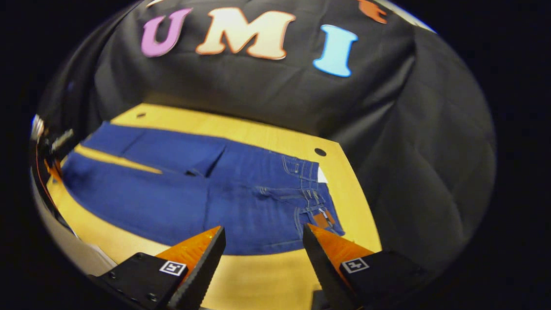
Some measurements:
Depth estimate for the point at (166, 63), please. Roughly is fine. Answer: ~46 centimetres
Distance of the point at (330, 168) from the lens? Roughly is fine. Answer: ~56 centimetres
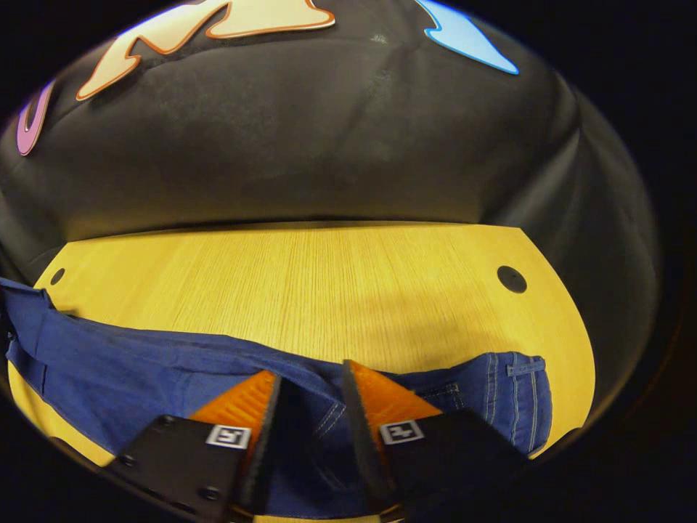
Depth estimate for the point at (447, 157), please. Roughly is fine. Answer: ~29 centimetres
Distance of the point at (285, 322) from the lens? Roughly is fine. Answer: ~23 centimetres
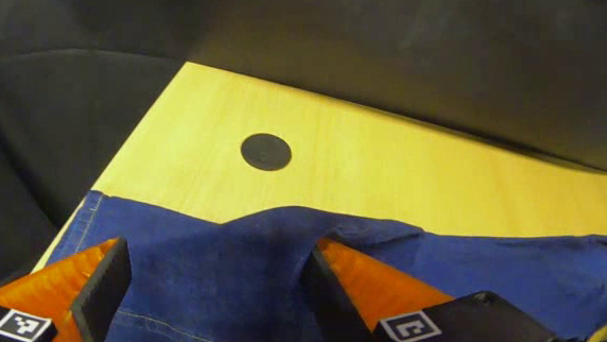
Depth estimate for the point at (334, 48), please. Roughly is fine. Answer: ~32 centimetres
Distance of the point at (297, 106) from the lens? Roughly is fine. Answer: ~36 centimetres
